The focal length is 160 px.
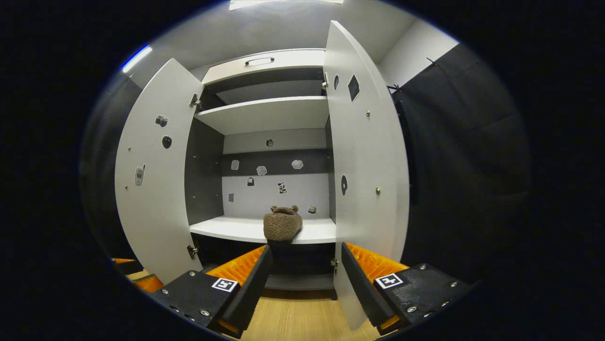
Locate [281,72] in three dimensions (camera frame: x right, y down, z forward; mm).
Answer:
(-71, -380, 415)

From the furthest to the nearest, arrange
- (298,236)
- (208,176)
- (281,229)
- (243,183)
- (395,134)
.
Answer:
(243,183), (208,176), (298,236), (281,229), (395,134)

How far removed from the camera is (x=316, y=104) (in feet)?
1.495

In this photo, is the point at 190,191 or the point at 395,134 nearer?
the point at 395,134

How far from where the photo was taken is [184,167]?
0.378m

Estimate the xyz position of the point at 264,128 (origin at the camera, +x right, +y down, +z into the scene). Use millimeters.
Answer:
(-177, -223, 665)

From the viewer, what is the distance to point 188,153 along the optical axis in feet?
1.311

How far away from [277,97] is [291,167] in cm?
37.7

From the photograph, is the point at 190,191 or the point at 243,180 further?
the point at 243,180

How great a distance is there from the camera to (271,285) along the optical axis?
32.8cm

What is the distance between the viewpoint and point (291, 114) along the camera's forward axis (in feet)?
1.734

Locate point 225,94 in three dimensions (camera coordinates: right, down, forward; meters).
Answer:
(-0.323, -0.364, 0.507)

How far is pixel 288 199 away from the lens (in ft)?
2.291

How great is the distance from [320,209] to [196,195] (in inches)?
21.44

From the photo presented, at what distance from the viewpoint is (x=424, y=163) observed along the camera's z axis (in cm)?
65.7

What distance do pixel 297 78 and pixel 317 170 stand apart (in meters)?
0.470

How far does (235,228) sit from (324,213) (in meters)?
0.419

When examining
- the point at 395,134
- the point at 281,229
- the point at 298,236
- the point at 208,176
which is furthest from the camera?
the point at 208,176

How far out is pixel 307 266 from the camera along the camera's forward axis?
1.500 feet

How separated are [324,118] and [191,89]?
530 mm

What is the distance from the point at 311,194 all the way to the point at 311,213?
0.104 meters

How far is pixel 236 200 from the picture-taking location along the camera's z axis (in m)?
0.694

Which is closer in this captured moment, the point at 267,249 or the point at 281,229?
the point at 267,249
